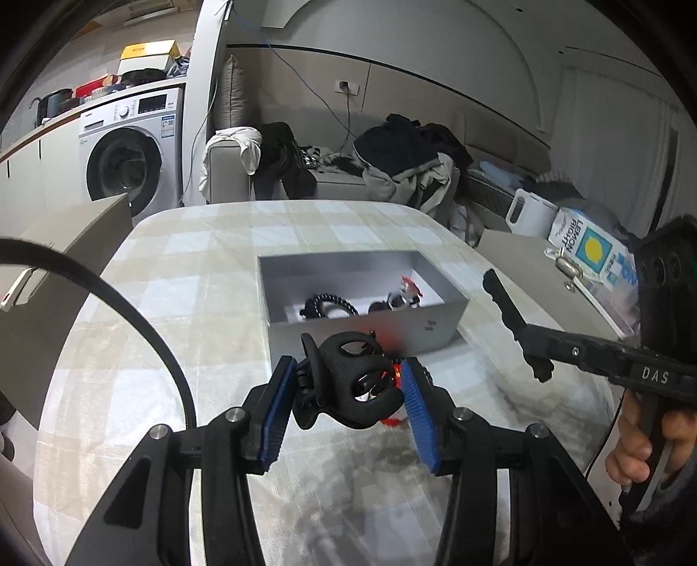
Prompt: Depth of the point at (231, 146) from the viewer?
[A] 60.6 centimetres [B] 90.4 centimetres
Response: [B] 90.4 centimetres

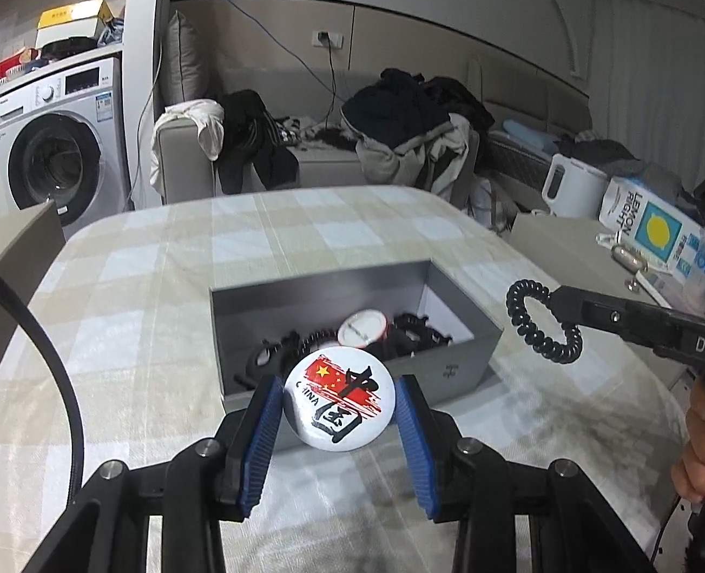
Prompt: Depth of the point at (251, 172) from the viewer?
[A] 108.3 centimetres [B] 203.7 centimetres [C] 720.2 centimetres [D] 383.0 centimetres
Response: [A] 108.3 centimetres

